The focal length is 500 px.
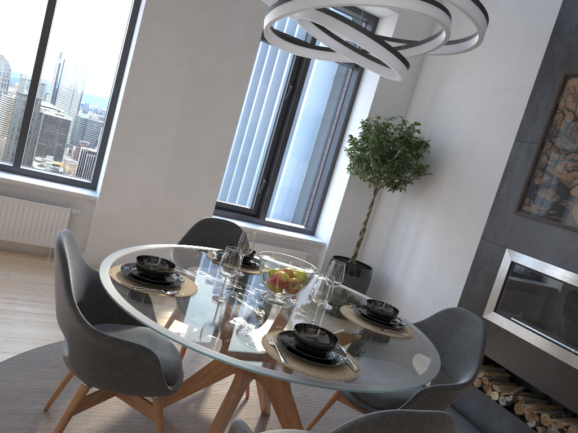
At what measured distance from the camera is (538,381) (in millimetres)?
3047

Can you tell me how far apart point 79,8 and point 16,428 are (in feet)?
11.3

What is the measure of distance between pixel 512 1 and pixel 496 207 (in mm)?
1929

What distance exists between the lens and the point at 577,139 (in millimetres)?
3119

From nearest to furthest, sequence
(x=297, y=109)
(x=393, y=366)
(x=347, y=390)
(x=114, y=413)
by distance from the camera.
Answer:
(x=347, y=390) → (x=393, y=366) → (x=114, y=413) → (x=297, y=109)

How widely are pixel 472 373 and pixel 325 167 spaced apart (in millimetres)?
3444

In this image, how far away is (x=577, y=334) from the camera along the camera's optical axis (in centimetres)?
291

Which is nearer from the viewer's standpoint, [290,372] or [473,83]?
[290,372]

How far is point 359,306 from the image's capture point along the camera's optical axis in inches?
97.1

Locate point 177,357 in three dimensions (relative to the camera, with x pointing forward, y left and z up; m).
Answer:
(2.12, 0.47, -0.60)

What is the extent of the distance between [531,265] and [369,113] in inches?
93.7

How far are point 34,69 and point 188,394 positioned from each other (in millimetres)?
3100

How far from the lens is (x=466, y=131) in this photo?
14.5 feet

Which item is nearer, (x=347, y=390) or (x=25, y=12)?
(x=347, y=390)

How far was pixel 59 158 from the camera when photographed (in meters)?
4.42

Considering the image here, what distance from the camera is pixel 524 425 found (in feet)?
10.1

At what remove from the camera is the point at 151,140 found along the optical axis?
4248 millimetres

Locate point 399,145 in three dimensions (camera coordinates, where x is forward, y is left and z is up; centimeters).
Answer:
(438, -97, 62)

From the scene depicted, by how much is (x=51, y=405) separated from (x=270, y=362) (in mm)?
1264

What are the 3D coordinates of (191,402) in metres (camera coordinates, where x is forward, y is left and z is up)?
(2.66, 0.52, -0.99)

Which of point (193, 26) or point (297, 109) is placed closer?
point (193, 26)

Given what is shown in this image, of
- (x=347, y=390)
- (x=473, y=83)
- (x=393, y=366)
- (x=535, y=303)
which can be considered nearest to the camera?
(x=347, y=390)

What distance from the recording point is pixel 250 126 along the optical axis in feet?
16.6
